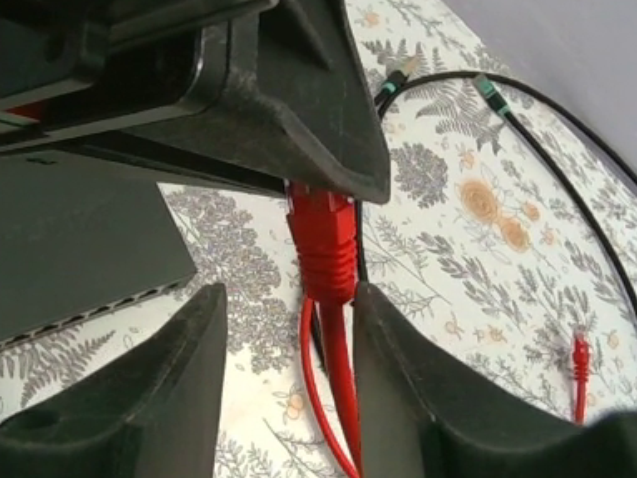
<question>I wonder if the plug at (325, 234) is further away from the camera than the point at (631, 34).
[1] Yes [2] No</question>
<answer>[2] No</answer>
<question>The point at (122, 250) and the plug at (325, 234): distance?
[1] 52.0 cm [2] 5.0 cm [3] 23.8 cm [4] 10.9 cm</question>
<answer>[3] 23.8 cm</answer>
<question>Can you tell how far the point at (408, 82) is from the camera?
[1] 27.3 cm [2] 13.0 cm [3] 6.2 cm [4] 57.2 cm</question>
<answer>[4] 57.2 cm</answer>
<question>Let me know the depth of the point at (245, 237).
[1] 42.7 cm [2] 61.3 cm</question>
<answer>[1] 42.7 cm</answer>
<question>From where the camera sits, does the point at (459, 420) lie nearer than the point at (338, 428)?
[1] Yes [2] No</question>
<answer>[1] Yes</answer>
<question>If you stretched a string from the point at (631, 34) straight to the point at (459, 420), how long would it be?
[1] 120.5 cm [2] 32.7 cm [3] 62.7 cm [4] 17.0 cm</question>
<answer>[3] 62.7 cm</answer>
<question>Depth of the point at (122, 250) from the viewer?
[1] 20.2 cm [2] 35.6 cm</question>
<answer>[2] 35.6 cm</answer>
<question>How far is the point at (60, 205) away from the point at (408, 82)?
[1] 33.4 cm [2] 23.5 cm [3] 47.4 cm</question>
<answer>[1] 33.4 cm</answer>
